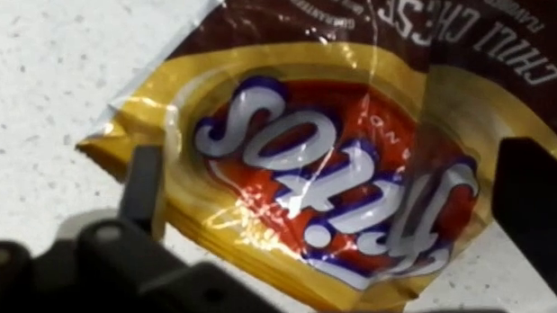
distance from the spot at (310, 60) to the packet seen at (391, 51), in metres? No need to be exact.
approximately 0.02 metres

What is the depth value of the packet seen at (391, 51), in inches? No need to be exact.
approximately 6 inches

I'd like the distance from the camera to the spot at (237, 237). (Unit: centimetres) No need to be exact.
approximately 17 centimetres

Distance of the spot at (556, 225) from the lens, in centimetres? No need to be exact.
approximately 14 centimetres

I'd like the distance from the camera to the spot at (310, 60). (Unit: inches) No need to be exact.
approximately 6 inches

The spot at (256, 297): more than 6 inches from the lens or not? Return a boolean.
false

